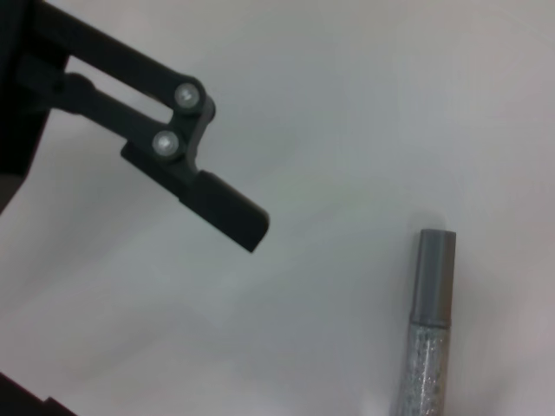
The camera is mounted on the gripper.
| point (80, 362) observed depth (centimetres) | 19.2 |
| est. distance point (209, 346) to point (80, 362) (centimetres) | 4.7 |
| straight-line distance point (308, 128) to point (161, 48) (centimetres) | 6.5 |
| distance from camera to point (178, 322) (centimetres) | 19.1 |
